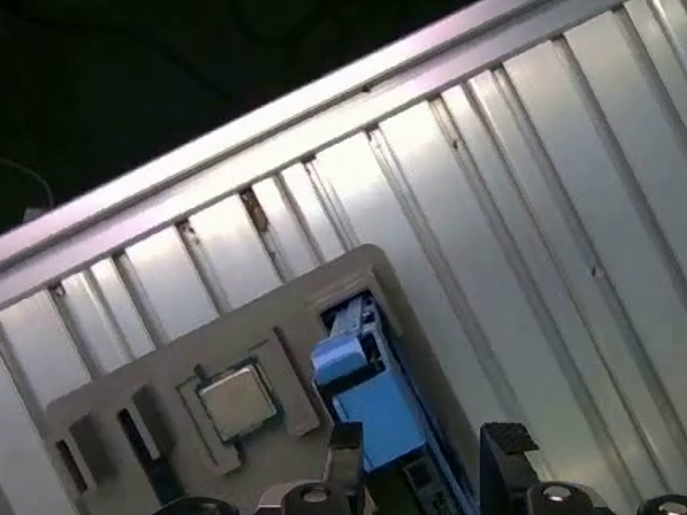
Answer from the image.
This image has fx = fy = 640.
Ignore everything else; how wide is the square silver CPU chip at (238, 404) (cm)? Round it.
3cm.
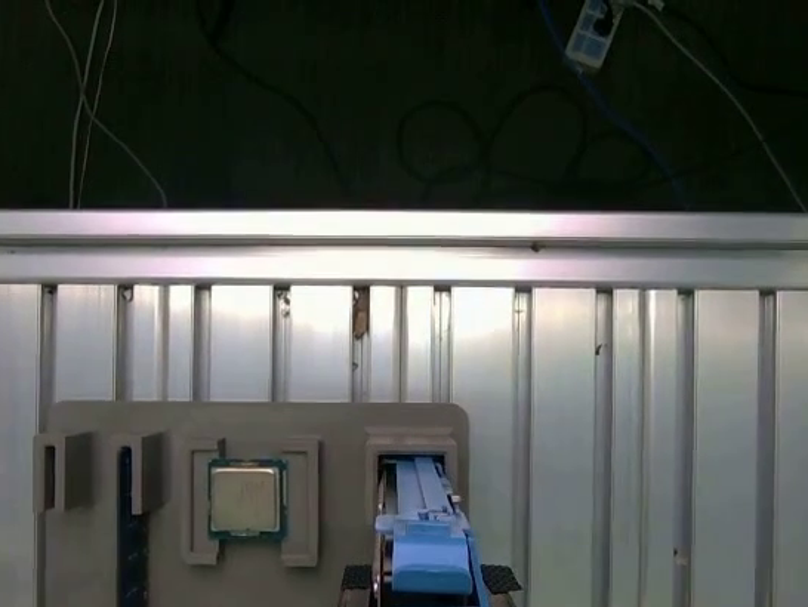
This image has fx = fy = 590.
Ignore everything else; how wide is the square CPU chip at (247, 487) (cm)? Round it.
4cm.
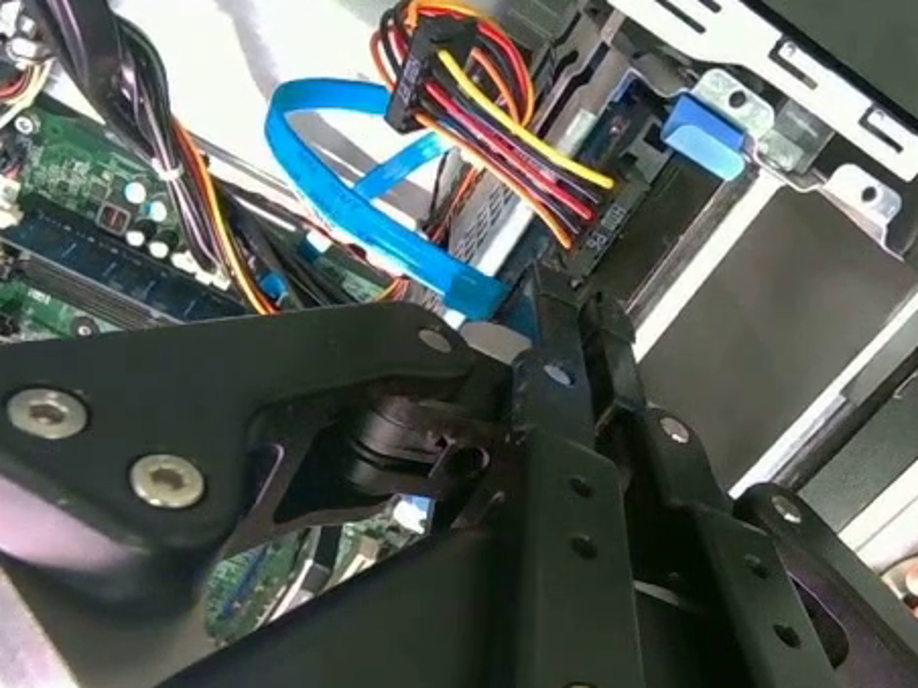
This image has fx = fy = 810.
Ignore everything else; how wide is the blue block at (693, 130) (cm)? Round it.
1cm.
